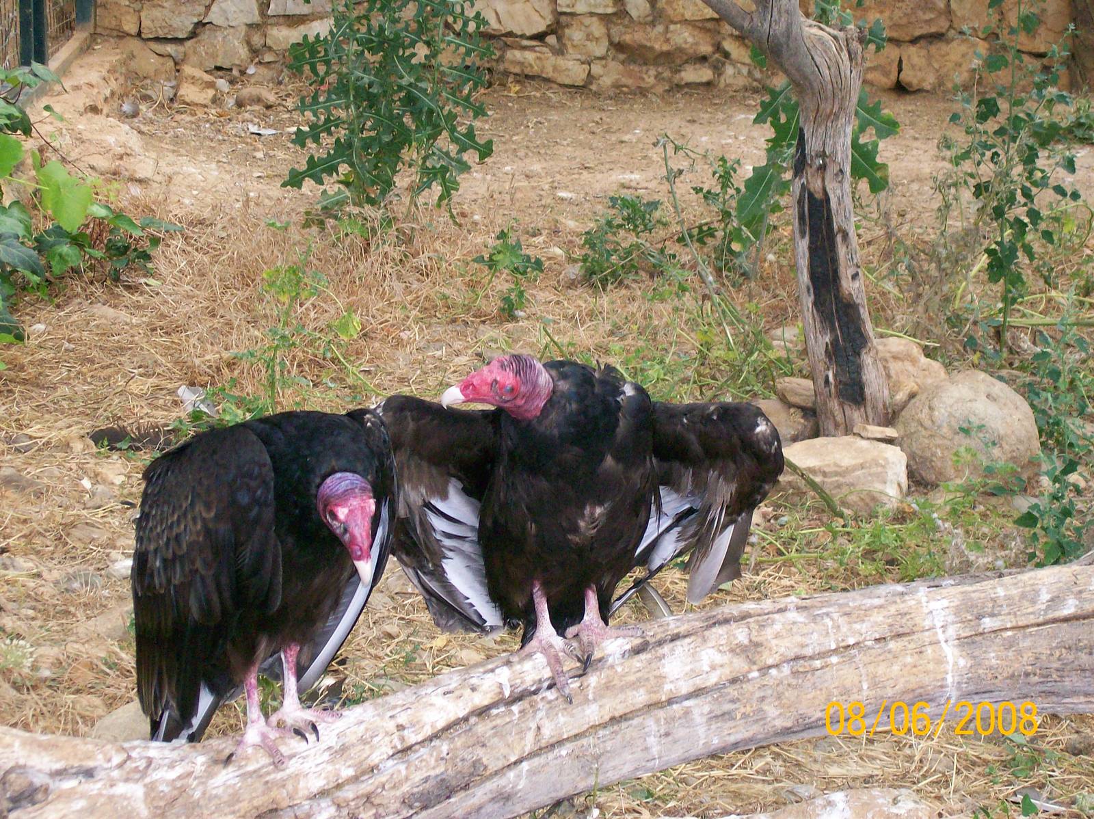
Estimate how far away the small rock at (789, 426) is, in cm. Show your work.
Opposite edges: (752, 401), (817, 436)
True size: about 13.1 cm
Size in pixels = sqrt((817 - 752)^2 + (436 - 401)^2) = 74 px
Focal length: about 2750 px
Distance = focal length * true size / size in pixels = 2750 * 13.1 / 74 = 486.8 cm
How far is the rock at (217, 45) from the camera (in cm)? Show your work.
Opposite edges: (184, 52), (251, 52)
True size: about 19.8 cm
Size in pixels = 251 - 184 = 67 px
Distance = focal length * true size / size in pixels = 2750 * 19.8 / 67 = 812.7 cm
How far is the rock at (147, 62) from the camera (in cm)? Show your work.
Opposite edges: (119, 46), (175, 76)
True size: about 19.4 cm
Size in pixels = sqrt((175 - 119)^2 + (76 - 46)^2) = 64 px
Distance = focal length * true size / size in pixels = 2750 * 19.4 / 64 = 833.6 cm
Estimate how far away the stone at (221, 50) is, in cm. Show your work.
Opposite edges: (184, 54), (251, 54)
True size: about 20.1 cm
Size in pixels = 251 - 184 = 67 px
Distance = focal length * true size / size in pixels = 2750 * 20.1 / 67 = 825.0 cm
